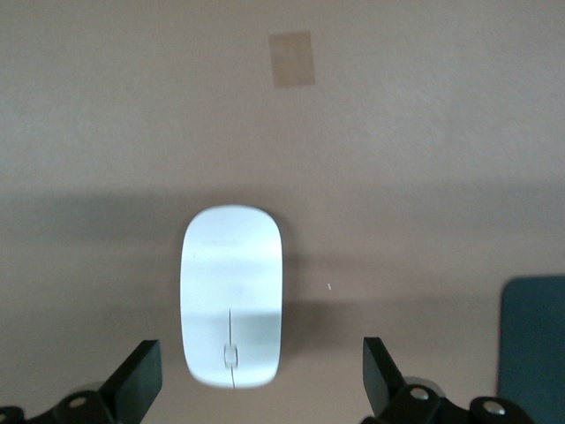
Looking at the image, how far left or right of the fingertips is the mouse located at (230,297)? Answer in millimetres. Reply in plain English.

Just about 21 mm left.

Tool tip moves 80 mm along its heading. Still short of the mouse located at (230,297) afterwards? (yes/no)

No.

